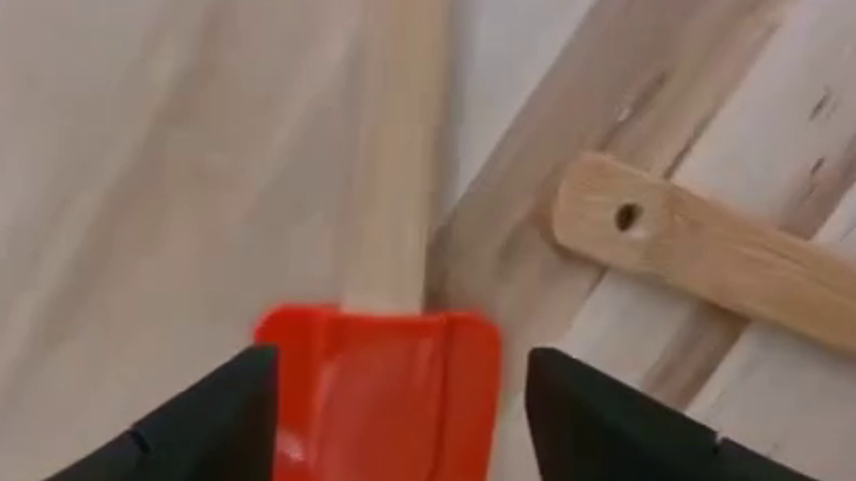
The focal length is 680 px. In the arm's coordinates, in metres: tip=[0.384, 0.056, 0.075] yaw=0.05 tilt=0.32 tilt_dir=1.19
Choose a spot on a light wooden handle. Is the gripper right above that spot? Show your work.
Light wooden handle: at (634, 221)
Going straight down, the gripper lands at: (356, 339)
Offset right in the picture ≈ 0.072 m
Offset up in the picture ≈ 0.028 m
Picture right, in the arm's axes = (cos(yaw), sin(yaw)) = (cos(0.05), sin(0.05)) = (0.999, 0.050)
Picture up, in the arm's axes = (-sin(yaw), cos(yaw)) = (-0.050, 0.999)
Move = offset right * picture right + offset up * picture up = 0.072 * (0.999, 0.050) + 0.028 * (-0.050, 0.999) = (0.071, 0.032) m
Goal = tip + move = (0.384, 0.056) + (0.071, 0.032) = (0.455, 0.088) m
Distance to move = sqrt(0.071^2 + 0.032^2) = 0.078 m
Lined up (within 0.02 m)? 0.078 >= 0.02, so no
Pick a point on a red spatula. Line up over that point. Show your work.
Red spatula: at (388, 369)
Going straight down, the gripper lands at: (356, 339)
Offset right in the picture ≈ 0.008 m
Offset up in the picture ≈ -0.008 m
Picture right, in the arm's axes = (cos(yaw), sin(yaw)) = (cos(0.05), sin(0.05)) = (0.999, 0.050)
Picture up, in the arm's axes = (-sin(yaw), cos(yaw)) = (-0.050, 0.999)
Move = offset right * picture right + offset up * picture up = 0.008 * (0.999, 0.050) + (-0.008) * (-0.050, 0.999) = (0.008, -0.008) m
Goal = tip + move = (0.384, 0.056) + (0.008, -0.008) = (0.392, 0.048) m
Distance to move = sqrt(0.008^2 + (-0.008)^2) = 0.011 m
Lined up before the move (within 0.02 m)? 0.011 < 0.02, so yes
